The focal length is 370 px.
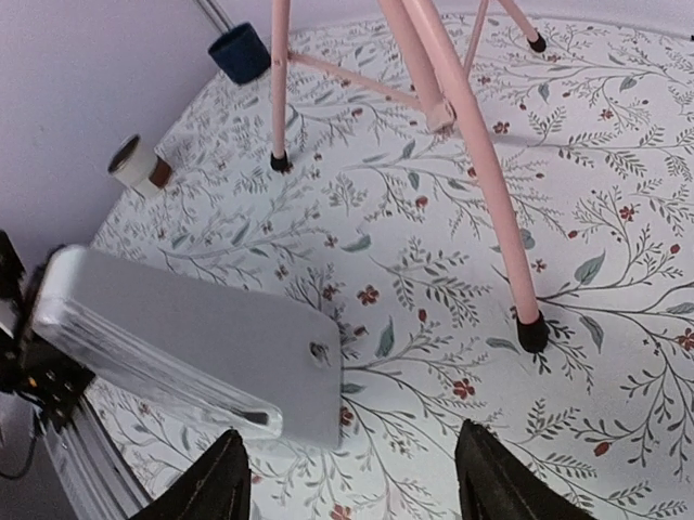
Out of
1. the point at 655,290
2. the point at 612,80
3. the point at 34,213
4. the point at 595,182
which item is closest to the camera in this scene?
the point at 655,290

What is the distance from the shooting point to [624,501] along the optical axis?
0.145 metres

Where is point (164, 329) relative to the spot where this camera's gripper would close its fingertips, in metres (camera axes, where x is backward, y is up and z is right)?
(-0.066, 0.018, -0.089)

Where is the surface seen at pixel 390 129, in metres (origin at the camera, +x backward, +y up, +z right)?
(-0.373, 0.135, 0.045)

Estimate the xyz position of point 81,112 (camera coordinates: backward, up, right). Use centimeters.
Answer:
(-54.6, 28.0, -51.3)

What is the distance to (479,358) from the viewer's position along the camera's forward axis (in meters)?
0.231

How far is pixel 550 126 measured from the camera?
0.958ft

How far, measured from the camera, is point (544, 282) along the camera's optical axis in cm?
23.5

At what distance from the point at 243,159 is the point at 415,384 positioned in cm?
36.1

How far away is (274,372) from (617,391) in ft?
0.707

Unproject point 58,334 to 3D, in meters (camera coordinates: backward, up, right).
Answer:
(-0.122, -0.033, -0.124)

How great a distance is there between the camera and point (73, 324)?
12.1 cm

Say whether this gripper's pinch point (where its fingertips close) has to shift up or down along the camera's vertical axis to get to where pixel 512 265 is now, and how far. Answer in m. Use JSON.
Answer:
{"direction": "up", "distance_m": 0.048}

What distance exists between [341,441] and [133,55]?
0.775 m

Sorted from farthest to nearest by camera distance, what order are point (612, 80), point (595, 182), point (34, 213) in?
point (34, 213) → point (612, 80) → point (595, 182)

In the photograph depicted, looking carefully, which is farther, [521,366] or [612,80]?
[612,80]

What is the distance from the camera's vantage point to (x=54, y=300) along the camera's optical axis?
116 millimetres

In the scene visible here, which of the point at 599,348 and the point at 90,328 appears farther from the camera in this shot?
the point at 599,348

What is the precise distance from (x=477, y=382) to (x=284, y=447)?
14.9cm

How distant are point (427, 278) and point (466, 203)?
0.242ft

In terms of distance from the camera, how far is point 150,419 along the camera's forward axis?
1.054ft

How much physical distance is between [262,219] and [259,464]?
0.799ft

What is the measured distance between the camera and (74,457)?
342 mm

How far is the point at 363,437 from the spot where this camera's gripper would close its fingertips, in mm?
161

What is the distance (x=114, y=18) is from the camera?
0.523m

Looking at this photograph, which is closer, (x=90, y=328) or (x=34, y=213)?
(x=90, y=328)

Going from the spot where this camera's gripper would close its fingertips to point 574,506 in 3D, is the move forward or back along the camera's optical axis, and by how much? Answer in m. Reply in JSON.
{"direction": "back", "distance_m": 0.044}
